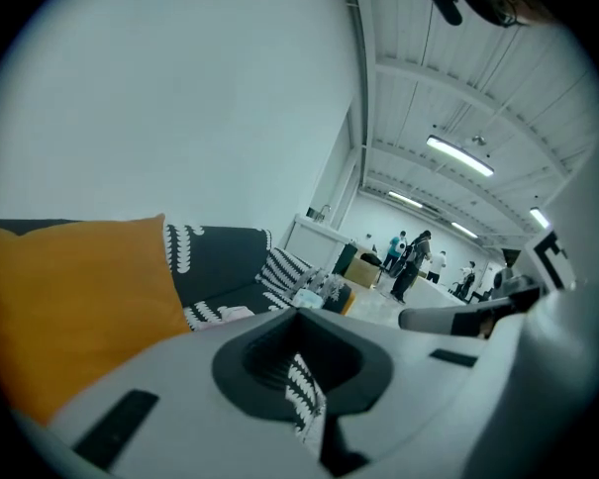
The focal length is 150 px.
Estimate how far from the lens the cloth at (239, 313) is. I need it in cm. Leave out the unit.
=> 40.2
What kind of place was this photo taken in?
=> It was taken in a large indoor room with white walls and a high, beamed ceiling.
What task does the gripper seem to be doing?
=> It seems to be handling a black and white patterned cloth near a sofa.
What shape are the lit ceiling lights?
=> Long and narrow
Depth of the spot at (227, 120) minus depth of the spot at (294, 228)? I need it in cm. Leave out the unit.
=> -85.2
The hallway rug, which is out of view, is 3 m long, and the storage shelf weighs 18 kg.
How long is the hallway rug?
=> The hallway rug is 3 m long.
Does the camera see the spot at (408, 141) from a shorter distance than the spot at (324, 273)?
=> no
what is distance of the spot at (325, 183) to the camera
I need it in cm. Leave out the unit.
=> 207.8
